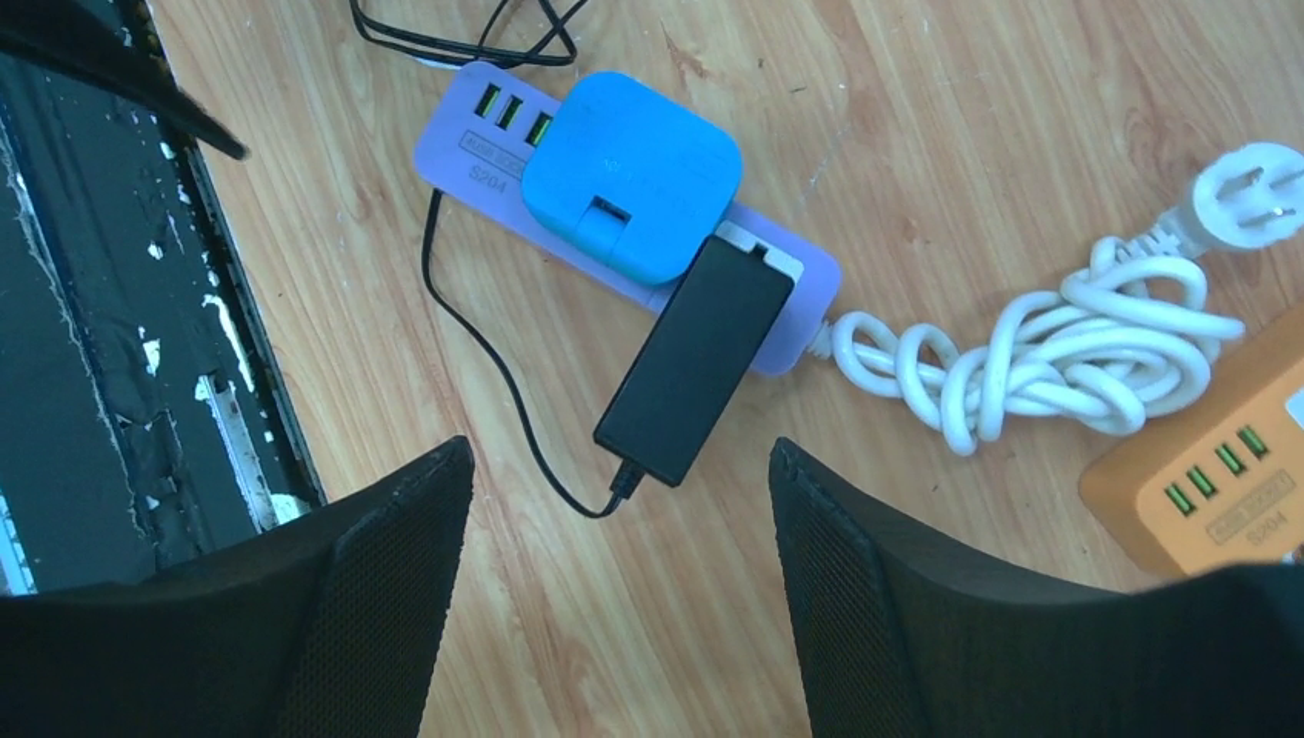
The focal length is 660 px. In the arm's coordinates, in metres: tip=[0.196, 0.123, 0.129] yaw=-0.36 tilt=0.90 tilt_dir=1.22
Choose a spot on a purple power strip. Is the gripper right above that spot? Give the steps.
Purple power strip: at (472, 154)
Spot straight below the gripper: (627, 436)
Error right in the image ≈ -0.057 m
Error up in the image ≈ 0.098 m
Image right, in the arm's axes = (cos(yaw), sin(yaw)) = (cos(-0.36), sin(-0.36)) = (0.936, -0.352)
Image up, in the arm's axes = (-sin(yaw), cos(yaw)) = (0.352, 0.936)
Move = error right · image right + error up · image up = -0.057 · (0.936, -0.352) + 0.098 · (0.352, 0.936) = (-0.019, 0.112) m
New position = tip + move = (0.196, 0.123) + (-0.019, 0.112) = (0.177, 0.235) m
Length of the move = √((-0.019)² + 0.112²) = 0.114 m
Lined up (within 0.02 m)? 0.114 ≥ 0.02, so no
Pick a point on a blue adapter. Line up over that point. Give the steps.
Blue adapter: at (631, 177)
Spot straight below the gripper: (627, 436)
Error right in the image ≈ 0.000 m
Error up in the image ≈ 0.085 m
Image right, in the arm's axes = (cos(yaw), sin(yaw)) = (cos(-0.36), sin(-0.36)) = (0.936, -0.352)
Image up, in the arm's axes = (-sin(yaw), cos(yaw)) = (0.352, 0.936)
Move = error right · image right + error up · image up = 0.000 · (0.936, -0.352) + 0.085 · (0.352, 0.936) = (0.030, 0.080) m
New position = tip + move = (0.196, 0.123) + (0.030, 0.080) = (0.226, 0.203) m
Length of the move = √(0.030² + 0.080²) = 0.085 m
Already lined up (within 0.02 m)? 0.085 ≥ 0.02, so no
